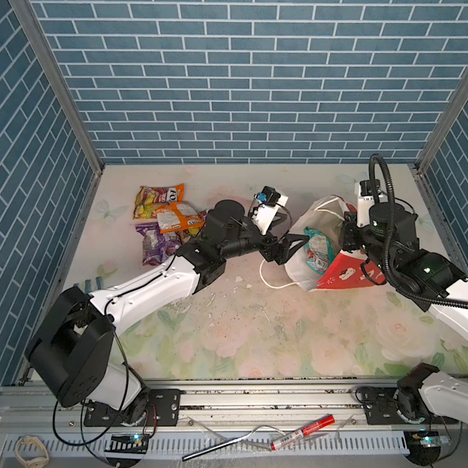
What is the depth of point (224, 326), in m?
0.874
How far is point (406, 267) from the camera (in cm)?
54.9
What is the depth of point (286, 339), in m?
0.853
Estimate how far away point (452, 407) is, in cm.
57.9
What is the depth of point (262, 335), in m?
0.858
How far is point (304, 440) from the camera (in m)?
0.715
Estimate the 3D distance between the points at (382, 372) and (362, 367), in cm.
4.6
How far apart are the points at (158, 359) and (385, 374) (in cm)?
54.2
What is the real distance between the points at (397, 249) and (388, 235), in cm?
2.5
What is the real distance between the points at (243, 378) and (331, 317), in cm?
26.9
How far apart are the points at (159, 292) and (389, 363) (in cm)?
61.4
